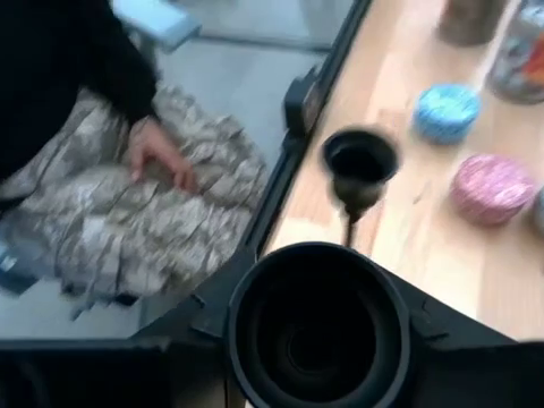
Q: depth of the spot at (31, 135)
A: Seen from the camera, the spot at (31, 135) lies at a depth of 53.7 centimeters.
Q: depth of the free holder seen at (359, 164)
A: Seen from the camera, the free holder seen at (359, 164) lies at a depth of 16.0 centimeters.
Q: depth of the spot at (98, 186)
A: Seen from the camera, the spot at (98, 186) lies at a depth of 58.9 centimeters.
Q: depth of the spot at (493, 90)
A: Seen from the camera, the spot at (493, 90) lies at a depth of 44.4 centimeters.
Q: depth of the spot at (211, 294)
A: Seen from the camera, the spot at (211, 294) lies at a depth of 7.5 centimeters.
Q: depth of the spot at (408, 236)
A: Seen from the camera, the spot at (408, 236) lies at a depth of 35.2 centimeters.
